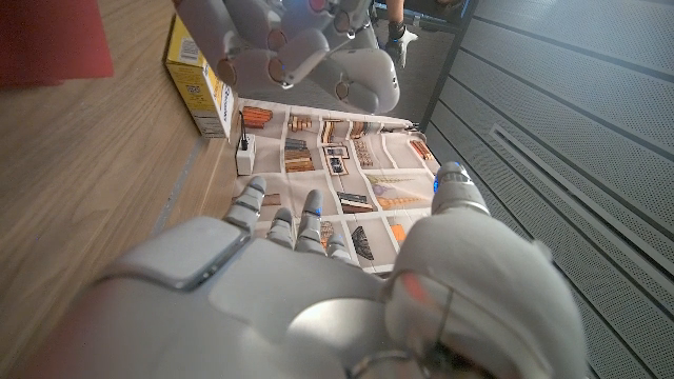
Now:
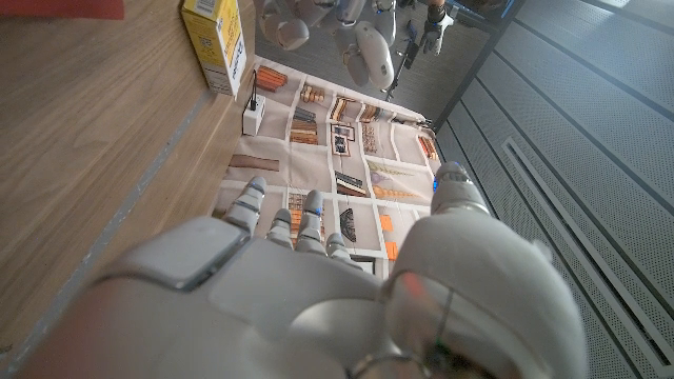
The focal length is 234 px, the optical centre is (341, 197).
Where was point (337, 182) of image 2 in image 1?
[341, 203]
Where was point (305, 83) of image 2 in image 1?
[291, 114]
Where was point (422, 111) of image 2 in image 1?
[407, 116]
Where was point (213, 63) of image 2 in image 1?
[203, 109]
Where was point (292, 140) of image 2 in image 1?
[288, 171]
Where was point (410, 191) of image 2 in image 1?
[414, 195]
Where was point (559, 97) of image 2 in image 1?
[534, 76]
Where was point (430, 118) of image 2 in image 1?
[416, 121]
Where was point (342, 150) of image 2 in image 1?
[339, 169]
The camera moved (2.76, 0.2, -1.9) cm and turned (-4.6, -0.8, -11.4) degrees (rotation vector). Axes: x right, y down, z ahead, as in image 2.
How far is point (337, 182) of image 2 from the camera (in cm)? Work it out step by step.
In image 1: (341, 203)
Lens distortion: small
Without the rotation = (341, 203) rotated by (4.6, 0.8, 11.4) degrees = (345, 185)
Parallax in x = 345 − 337 = 8 px, too small to triangulate
Depth by eye ≈ 79.7 cm
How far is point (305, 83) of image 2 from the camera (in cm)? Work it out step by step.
In image 1: (291, 114)
Lens distortion: small, but non-square pixels can throw off triangulation
Depth by eye ≈ 105.4 cm
